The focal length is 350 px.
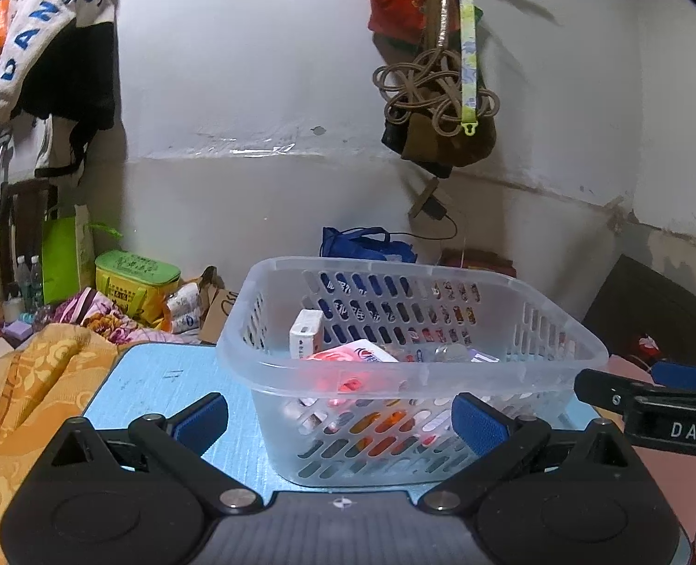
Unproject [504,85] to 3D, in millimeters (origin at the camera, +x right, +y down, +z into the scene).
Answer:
(479, -617, 855)

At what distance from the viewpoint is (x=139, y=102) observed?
32.32 inches

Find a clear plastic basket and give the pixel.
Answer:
[547,331]

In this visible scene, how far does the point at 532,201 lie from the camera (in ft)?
3.225

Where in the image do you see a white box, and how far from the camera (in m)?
(306,334), 0.282 m

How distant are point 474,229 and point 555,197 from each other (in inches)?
12.85

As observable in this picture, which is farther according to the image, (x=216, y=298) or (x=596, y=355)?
(x=216, y=298)

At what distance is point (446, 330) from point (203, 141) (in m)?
0.882

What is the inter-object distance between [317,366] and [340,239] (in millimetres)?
775

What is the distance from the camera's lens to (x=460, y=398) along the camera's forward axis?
0.423 ft

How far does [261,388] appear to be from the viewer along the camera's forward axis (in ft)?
0.530

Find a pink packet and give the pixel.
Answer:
(352, 354)

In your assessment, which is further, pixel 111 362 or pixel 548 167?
pixel 548 167

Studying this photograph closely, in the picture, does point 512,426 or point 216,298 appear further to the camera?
point 216,298

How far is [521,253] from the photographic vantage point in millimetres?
1045

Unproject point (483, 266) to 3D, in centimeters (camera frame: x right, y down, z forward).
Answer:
(43.0, -5.9, 104.1)

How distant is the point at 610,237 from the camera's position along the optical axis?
3.348ft

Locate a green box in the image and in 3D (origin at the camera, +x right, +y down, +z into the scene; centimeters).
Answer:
[135, 277], at (-60.8, -2.7, 85.9)

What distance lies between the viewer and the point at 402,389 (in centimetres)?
16.5

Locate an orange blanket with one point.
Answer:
[18, 391]

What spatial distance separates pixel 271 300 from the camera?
31.0cm

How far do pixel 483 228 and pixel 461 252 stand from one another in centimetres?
10.4
